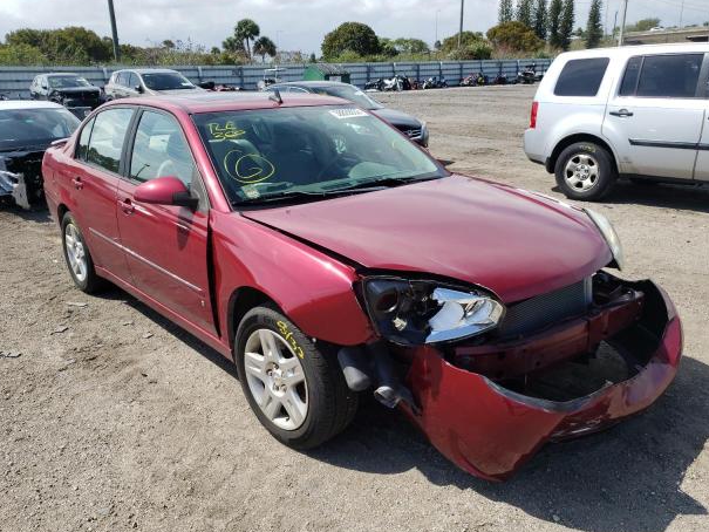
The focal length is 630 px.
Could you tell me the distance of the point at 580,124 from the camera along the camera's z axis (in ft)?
26.1

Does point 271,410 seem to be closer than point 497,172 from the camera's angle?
Yes

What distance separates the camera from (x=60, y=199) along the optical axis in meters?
5.28

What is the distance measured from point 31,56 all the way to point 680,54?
41287mm

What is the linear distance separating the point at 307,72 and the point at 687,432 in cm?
3328

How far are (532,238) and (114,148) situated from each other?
3007mm

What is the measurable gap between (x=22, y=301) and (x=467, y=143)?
1084cm

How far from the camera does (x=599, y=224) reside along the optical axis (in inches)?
134

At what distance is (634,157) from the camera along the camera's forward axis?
765 cm

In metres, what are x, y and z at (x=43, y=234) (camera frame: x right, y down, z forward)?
(-3.68, -0.37, 7.49)

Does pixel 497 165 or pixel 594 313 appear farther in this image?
pixel 497 165

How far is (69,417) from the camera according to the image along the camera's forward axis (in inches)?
139

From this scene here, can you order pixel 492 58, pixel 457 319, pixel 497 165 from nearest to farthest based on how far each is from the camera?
1. pixel 457 319
2. pixel 497 165
3. pixel 492 58

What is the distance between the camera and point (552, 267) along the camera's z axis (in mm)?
2755

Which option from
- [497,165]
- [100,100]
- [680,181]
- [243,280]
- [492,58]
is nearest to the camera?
[243,280]

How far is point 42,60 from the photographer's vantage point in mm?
38092

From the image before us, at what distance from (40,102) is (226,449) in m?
8.84

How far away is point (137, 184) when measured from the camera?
403 centimetres

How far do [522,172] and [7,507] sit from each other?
925 cm

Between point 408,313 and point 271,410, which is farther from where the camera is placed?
point 271,410

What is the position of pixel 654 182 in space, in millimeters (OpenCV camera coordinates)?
(3865, -1079, 8112)

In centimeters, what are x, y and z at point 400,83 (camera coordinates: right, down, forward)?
(278, -1110, 3838)

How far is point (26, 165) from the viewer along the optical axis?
8260mm
